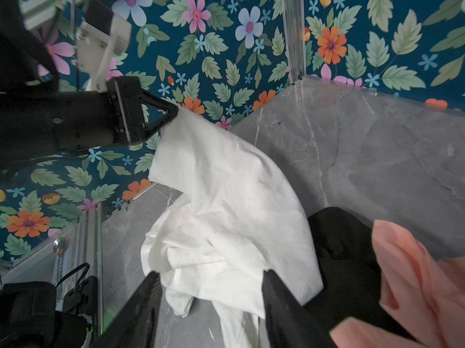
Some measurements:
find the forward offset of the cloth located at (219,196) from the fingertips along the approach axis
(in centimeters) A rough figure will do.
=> Looks like 18 centimeters.
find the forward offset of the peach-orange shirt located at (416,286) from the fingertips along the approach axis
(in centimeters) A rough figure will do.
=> Looks like 5 centimeters.
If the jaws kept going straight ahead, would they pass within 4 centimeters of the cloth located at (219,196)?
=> No.
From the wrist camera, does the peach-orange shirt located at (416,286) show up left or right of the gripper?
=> My answer: right.
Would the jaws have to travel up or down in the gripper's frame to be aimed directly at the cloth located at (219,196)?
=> It's down in the gripper's frame.
